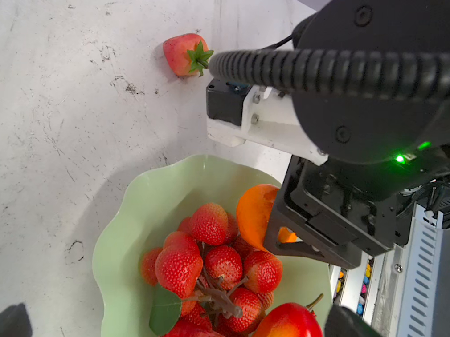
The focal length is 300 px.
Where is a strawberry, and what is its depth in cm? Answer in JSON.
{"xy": [186, 53], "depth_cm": 40.9}
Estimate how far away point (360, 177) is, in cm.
18.5
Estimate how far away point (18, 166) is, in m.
0.35
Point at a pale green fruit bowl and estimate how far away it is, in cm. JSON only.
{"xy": [168, 192], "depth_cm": 32.5}
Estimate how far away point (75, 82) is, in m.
0.41
